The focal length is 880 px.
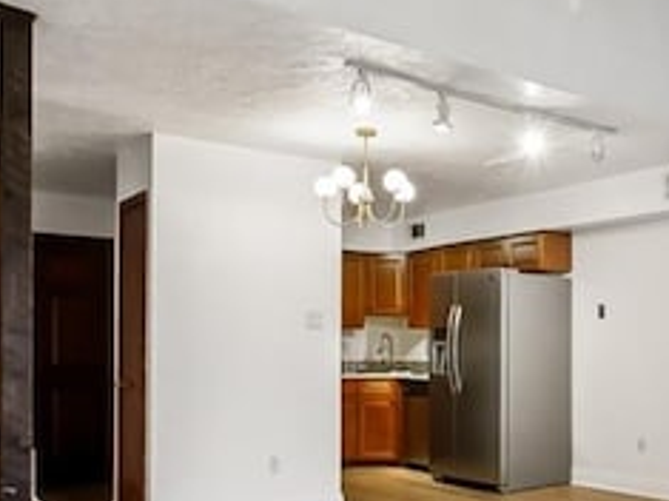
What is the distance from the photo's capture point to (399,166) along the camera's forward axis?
6455mm

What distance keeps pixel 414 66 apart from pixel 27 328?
1.92m

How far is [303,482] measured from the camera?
5.90m

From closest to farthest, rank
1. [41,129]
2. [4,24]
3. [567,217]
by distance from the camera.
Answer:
[4,24] < [41,129] < [567,217]

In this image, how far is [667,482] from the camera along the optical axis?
242 inches

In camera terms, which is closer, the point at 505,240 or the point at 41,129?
the point at 41,129

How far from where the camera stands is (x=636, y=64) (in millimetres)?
4512

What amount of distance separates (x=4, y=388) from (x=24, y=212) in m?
0.66

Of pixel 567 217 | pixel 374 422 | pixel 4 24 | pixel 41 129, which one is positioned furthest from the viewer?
pixel 374 422

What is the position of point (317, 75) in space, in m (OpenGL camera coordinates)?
(-0.05, 0.80, -4.24)

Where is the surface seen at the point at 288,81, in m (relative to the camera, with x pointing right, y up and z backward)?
(-0.18, 0.79, -4.36)

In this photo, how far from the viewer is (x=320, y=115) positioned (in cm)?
498

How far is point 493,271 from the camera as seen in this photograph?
708 cm

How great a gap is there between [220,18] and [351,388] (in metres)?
5.35

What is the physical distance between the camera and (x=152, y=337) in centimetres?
551

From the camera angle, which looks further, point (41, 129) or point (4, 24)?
point (41, 129)

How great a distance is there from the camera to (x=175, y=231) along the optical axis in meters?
5.65

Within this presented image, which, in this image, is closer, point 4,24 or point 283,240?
point 4,24

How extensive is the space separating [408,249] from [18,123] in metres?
5.53

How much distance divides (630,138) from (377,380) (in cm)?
403

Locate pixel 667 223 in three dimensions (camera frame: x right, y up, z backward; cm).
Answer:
(253, 21, -637)

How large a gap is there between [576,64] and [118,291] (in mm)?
3400

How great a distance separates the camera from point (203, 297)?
18.7 feet
